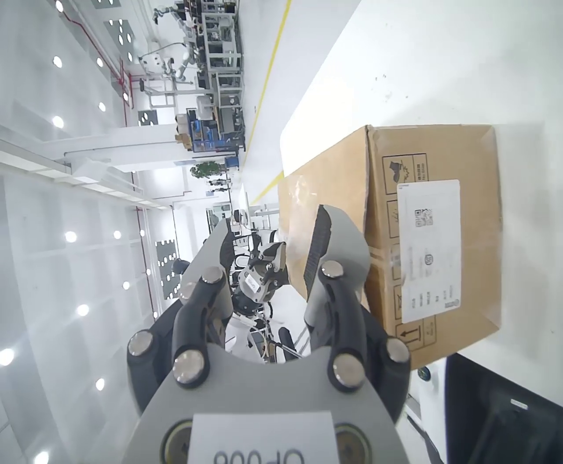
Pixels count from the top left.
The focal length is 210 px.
More than 0.3 ft between the camera and the white label at (429,250)?
yes
What's the distance from my viewpoint to point (67,173)? Roughly is fine.
About 13 ft.
camera to point (164,218) distance pls
Roughly is fine.
25 ft, roughly.
